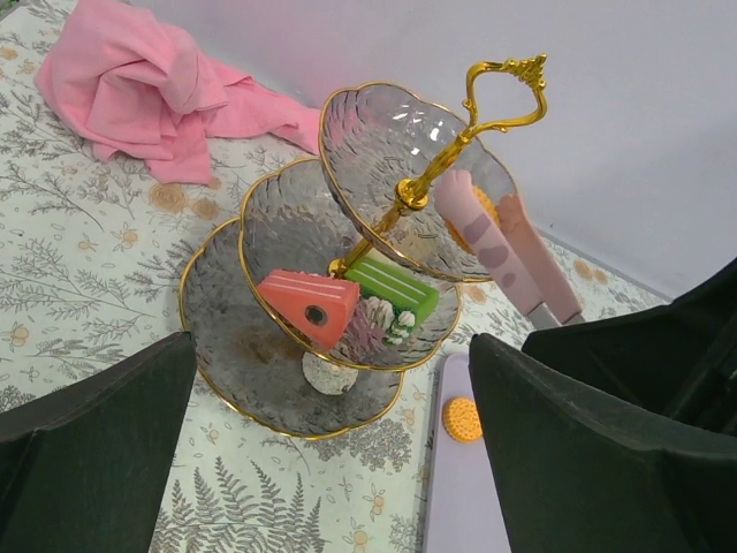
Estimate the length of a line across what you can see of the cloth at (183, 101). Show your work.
True size ~ 12.9 cm
Opposite edges: (148, 166), (207, 58)
Size in pixels = sqrt((207 - 148)**2 + (166 - 58)**2) = 123 px
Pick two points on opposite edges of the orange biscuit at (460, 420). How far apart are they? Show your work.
True size ~ 4.7 cm
Opposite edges: (455, 397), (466, 442)
Size in pixels = sqrt((466 - 455)**2 + (442 - 397)**2) = 46 px
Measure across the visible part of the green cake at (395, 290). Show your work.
True size ~ 7.5 cm
Opposite edges: (352, 266), (432, 312)
Size in pixels = sqrt((432 - 352)**2 + (312 - 266)**2) = 92 px
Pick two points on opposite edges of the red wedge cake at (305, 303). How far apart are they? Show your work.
True size ~ 4.3 cm
Opposite edges: (290, 324), (325, 277)
Size in pixels = sqrt((325 - 290)**2 + (324 - 277)**2) = 59 px
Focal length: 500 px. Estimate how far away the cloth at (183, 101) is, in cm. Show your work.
Distance from the camera = focal length * true size / size in pixels = 500 * 12.9 / 123 = 52.4 cm
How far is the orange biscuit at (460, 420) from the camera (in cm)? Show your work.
Distance from the camera = focal length * true size / size in pixels = 500 * 4.7 / 46 = 51.1 cm
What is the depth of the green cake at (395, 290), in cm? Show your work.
Distance from the camera = focal length * true size / size in pixels = 500 * 7.5 / 92 = 40.8 cm
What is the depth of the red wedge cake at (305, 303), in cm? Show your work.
Distance from the camera = focal length * true size / size in pixels = 500 * 4.3 / 59 = 36.4 cm
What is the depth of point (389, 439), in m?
0.490
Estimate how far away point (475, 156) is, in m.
0.358
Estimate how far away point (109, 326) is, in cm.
42.6
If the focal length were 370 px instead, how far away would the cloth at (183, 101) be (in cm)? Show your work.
Distance from the camera = focal length * true size / size in pixels = 370 * 12.9 / 123 = 38.8 cm
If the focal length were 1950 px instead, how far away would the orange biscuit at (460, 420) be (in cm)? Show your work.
Distance from the camera = focal length * true size / size in pixels = 1950 * 4.7 / 46 = 199.2 cm
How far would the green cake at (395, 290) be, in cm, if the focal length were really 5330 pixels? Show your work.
Distance from the camera = focal length * true size / size in pixels = 5330 * 7.5 / 92 = 434.5 cm
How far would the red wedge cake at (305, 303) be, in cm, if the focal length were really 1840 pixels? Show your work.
Distance from the camera = focal length * true size / size in pixels = 1840 * 4.3 / 59 = 134.1 cm
